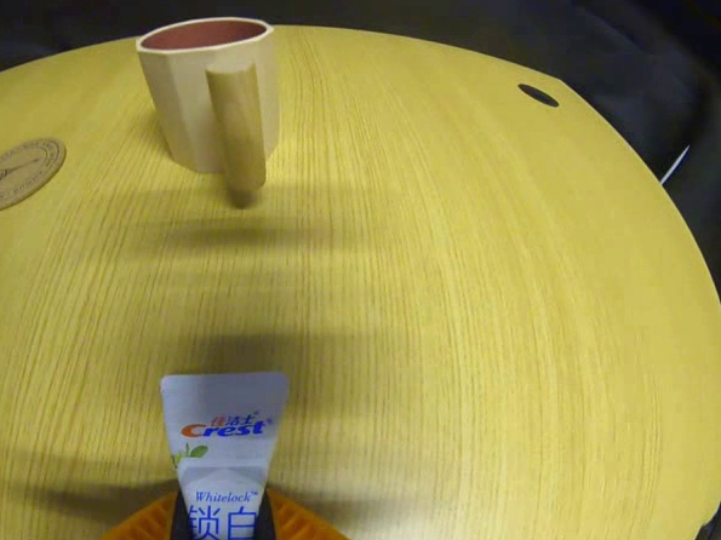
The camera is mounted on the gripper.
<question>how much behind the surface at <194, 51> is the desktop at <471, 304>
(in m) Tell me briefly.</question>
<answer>0.052 m.</answer>
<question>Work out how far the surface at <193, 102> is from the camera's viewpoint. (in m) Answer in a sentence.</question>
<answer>It's roughly 0.187 m from the lens.</answer>
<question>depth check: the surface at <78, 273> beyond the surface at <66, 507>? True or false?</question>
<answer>true</answer>
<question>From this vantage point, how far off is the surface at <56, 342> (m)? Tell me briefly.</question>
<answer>Somewhere near 0.151 m.</answer>
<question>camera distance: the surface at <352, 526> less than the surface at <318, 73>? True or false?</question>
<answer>true</answer>
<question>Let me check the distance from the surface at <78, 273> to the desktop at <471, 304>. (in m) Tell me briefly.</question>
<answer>approx 0.223 m</answer>
